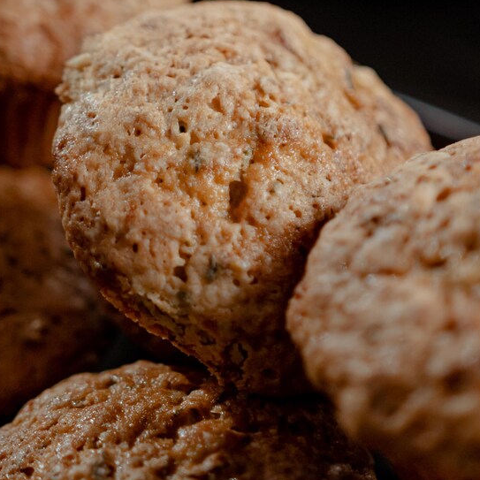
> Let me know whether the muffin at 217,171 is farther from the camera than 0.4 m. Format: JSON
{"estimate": false}
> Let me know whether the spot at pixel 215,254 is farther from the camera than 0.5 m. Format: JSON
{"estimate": false}
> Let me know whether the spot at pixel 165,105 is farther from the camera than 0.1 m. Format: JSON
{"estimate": true}
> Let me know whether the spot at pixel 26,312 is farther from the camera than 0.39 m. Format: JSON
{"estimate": false}
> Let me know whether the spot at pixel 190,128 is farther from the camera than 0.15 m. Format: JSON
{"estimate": true}
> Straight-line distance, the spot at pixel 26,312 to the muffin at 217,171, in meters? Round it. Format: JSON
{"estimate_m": 0.06}
